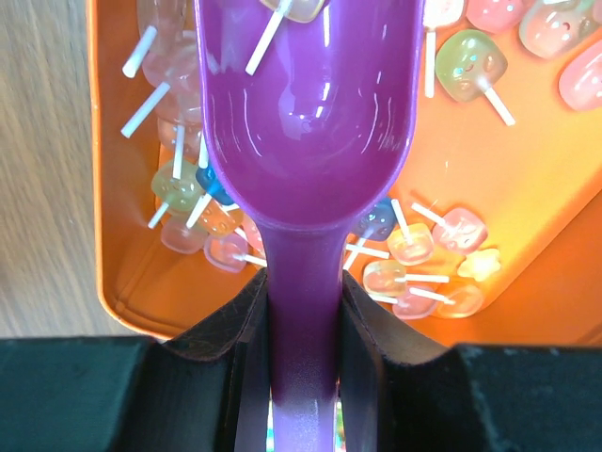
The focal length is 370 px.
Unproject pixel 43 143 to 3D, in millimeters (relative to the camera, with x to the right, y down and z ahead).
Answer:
(-120, -40, 166)

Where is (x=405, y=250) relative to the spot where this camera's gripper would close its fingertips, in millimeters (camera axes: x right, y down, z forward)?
(48, -9, 29)

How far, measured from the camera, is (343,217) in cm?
10.3

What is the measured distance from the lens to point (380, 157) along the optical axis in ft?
0.354

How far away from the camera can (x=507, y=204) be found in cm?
16.4

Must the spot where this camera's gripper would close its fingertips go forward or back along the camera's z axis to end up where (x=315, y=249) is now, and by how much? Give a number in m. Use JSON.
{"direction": "back", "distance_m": 0.045}

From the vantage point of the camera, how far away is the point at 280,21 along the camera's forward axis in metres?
0.111

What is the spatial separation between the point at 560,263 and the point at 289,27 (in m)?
0.153

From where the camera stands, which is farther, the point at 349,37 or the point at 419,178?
the point at 419,178

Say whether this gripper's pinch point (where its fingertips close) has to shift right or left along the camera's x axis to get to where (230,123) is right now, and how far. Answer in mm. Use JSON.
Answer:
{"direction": "left", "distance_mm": 22}

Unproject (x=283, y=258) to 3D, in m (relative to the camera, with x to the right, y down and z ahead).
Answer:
(-0.007, 0.008, 0.106)

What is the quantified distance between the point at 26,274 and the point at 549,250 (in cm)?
29.0

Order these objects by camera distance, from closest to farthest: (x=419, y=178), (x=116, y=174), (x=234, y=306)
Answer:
(x=234, y=306) < (x=116, y=174) < (x=419, y=178)

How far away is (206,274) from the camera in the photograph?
0.185 meters

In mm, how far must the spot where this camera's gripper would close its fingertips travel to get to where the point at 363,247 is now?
41

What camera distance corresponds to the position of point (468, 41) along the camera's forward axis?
0.415 feet

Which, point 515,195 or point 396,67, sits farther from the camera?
point 515,195

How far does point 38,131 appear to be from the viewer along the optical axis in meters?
0.163

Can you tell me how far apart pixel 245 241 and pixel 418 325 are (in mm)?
103

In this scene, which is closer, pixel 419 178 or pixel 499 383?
pixel 499 383

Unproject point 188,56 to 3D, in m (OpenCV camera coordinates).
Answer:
(-0.042, -0.061, 0.127)

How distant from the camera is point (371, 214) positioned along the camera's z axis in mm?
165

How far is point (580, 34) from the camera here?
0.122 metres

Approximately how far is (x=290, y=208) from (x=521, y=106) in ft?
0.328

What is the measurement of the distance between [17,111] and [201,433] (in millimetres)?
171

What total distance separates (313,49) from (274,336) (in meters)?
0.089

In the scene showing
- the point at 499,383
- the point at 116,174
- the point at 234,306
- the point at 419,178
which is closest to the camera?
the point at 499,383
